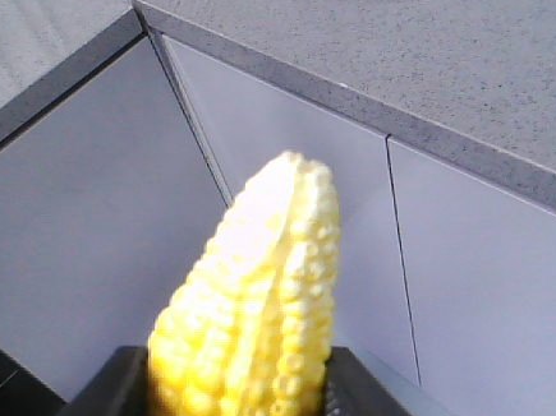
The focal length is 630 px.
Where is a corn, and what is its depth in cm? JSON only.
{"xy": [239, 345], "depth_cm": 10.0}
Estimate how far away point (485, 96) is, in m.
0.544
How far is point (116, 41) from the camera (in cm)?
82.6
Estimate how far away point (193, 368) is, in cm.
10.1
